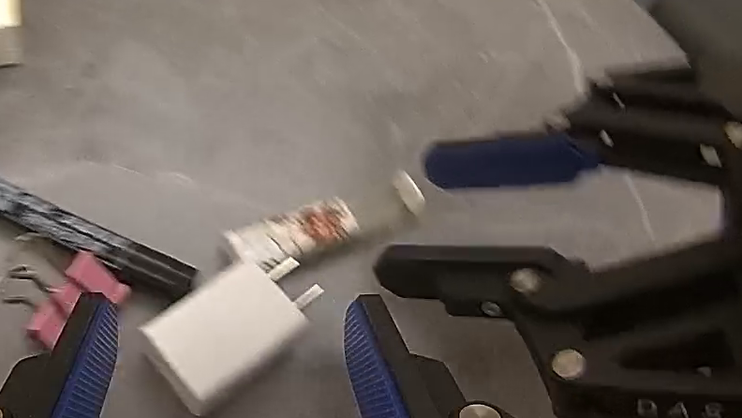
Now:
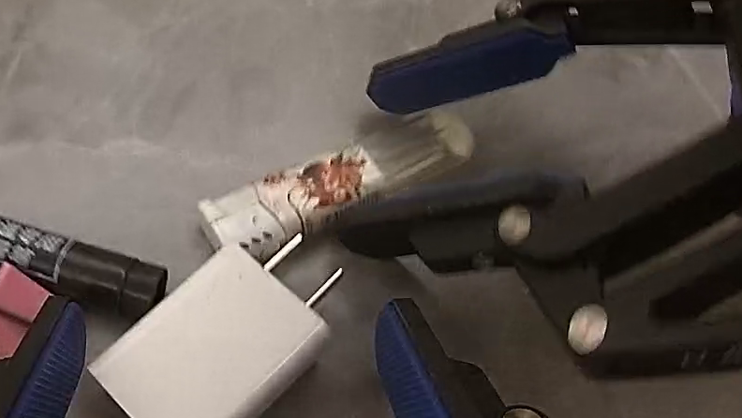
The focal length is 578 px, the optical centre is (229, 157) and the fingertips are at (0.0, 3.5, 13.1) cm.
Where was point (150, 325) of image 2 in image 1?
[182, 307]
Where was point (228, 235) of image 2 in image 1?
[245, 254]
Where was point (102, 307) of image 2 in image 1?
[149, 292]
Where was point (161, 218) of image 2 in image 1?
[196, 236]
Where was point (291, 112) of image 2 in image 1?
[298, 171]
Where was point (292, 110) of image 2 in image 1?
[299, 168]
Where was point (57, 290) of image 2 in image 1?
[120, 276]
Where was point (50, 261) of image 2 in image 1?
[115, 253]
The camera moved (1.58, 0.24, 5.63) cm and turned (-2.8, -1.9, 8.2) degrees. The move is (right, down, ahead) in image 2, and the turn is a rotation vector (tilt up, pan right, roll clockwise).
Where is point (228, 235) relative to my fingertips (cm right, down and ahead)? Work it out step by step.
Match in image 1: (245, 254)
Lens distortion: small
Corrected for the turn = (245, 254) rotated by (2.8, 1.9, -8.2) degrees = (276, 221)
Parallax in x = 276 - 228 = 48 px
Pixels from centre = 276 - 229 = 47 px
Depth = (focal length * move right - pixels from centre * move ahead) / parallax = (578 * 1.58 - 47 * 5.63) / 48 = (913.24 - 264.61) / 48 = 648.63 / 48 = 13.5 cm
Right of the camera = (x - centre x) * depth / focal length = (228 - 229) * 13.5 / 578 = 0.0 cm
Down from the camera = (y - centre y) * depth / focal length = (235 - 157) * 13.5 / 578 = 1.8 cm
From the fingertips = (right, down, depth) - fingertips = (0.0, 1.8, 13.5) - (0.0, 3.5, 13.1) = (0.0, -1.7, 0.4) cm
Is that point where the fingertips would close? maybe
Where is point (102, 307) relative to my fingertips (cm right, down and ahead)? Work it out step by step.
Match in image 1: (149, 292)
Lens distortion: small
Corrected for the turn = (149, 292) rotated by (2.8, 1.9, -8.2) degrees = (187, 271)
Parallax in x = 187 - 102 = 85 px
Pixels from centre = 187 - 229 = -42 px
Depth = (focal length * move right - pixels from centre * move ahead) / parallax = (578 * 1.58 - (-42) * 5.63) / 85 = (913.24 - (-236.46)) / 85 = 1149.7 / 85 = 13.5 cm
Right of the camera ~ -3.1 cm
Down from the camera ~ 3.7 cm
From the fingertips = (right, down, depth) - fingertips = (-3.1, 3.7, 13.5) - (0.0, 3.5, 13.1) = (-3.1, 0.2, 0.4) cm
Is that point where the fingertips would close? maybe
